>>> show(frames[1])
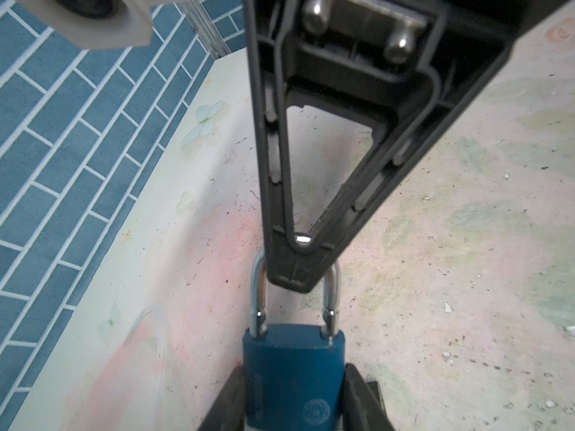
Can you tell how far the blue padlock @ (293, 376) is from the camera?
The z-distance from the camera to the blue padlock @ (293, 376) is 80 millimeters.
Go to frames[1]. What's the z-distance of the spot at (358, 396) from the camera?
The estimated depth of the spot at (358, 396) from the camera is 70 millimeters.
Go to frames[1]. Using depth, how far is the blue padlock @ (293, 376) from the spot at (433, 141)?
Straight-line distance, the blue padlock @ (293, 376) to the spot at (433, 141): 80 millimeters.
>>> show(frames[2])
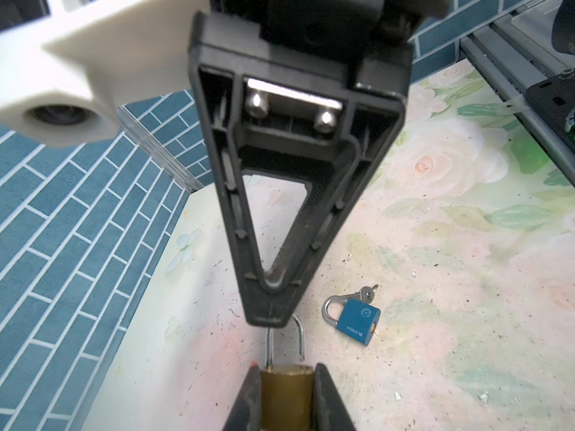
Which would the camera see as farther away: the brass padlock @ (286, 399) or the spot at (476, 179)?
As for the brass padlock @ (286, 399) and the spot at (476, 179), the farther away is the spot at (476, 179).
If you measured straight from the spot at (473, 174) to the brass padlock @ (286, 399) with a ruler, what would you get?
The distance of the spot at (473, 174) from the brass padlock @ (286, 399) is about 332 millimeters.
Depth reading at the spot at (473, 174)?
From where the picture was taken, the spot at (473, 174) is about 300 millimeters away.
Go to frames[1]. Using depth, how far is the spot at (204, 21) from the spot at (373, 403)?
In the real scene, the spot at (204, 21) and the spot at (373, 403) are separated by 776 millimeters, point to point.
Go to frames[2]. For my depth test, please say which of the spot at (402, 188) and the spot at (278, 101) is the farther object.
Of the spot at (402, 188) and the spot at (278, 101), the one sitting further away is the spot at (402, 188).
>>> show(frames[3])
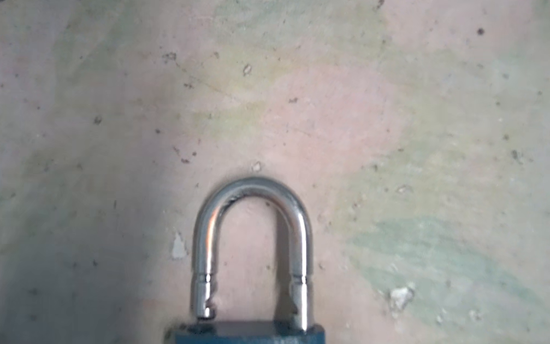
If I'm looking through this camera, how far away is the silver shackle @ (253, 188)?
The camera is separated from the silver shackle @ (253, 188) by 104 millimeters.
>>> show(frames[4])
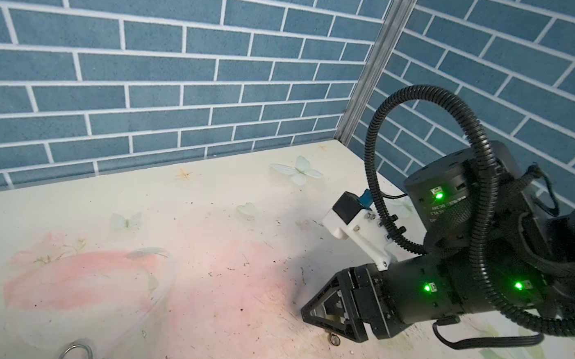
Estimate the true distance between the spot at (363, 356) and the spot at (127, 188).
Taking depth into account, the spot at (363, 356) and the spot at (127, 188) are 419 millimeters apart.
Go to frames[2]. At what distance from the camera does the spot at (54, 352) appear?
The spot at (54, 352) lies at roughly 414 millimeters from the camera.
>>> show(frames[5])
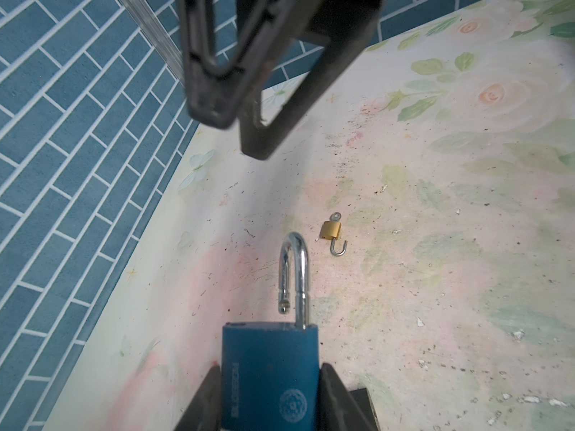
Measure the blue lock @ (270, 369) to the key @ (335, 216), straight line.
In the real scene, the blue lock @ (270, 369) and the key @ (335, 216) are separated by 248 millimeters, point to point.
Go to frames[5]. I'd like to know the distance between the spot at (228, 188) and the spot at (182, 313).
Going straight from the spot at (228, 188) to the spot at (182, 313) covers 223 millimeters.
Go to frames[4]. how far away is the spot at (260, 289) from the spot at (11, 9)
Measured point to point, the spot at (11, 9) and the spot at (260, 289) are 436 millimeters apart.
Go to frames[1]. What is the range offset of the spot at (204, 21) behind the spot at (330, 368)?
The spot at (204, 21) sits deeper in the scene than the spot at (330, 368), by 546 millimeters.
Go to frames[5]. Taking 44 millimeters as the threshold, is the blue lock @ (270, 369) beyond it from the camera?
yes
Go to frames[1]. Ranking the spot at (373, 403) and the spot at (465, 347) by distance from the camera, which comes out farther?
From the camera's viewpoint, the farther of the spot at (373, 403) and the spot at (465, 347) is the spot at (465, 347).
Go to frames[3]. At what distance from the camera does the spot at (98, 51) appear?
The distance between the lens and the spot at (98, 51) is 114 millimeters.
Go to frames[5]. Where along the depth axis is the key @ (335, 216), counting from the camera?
In camera coordinates, the key @ (335, 216) has a depth of 318 millimeters.
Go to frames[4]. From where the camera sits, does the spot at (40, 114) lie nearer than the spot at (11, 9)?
no
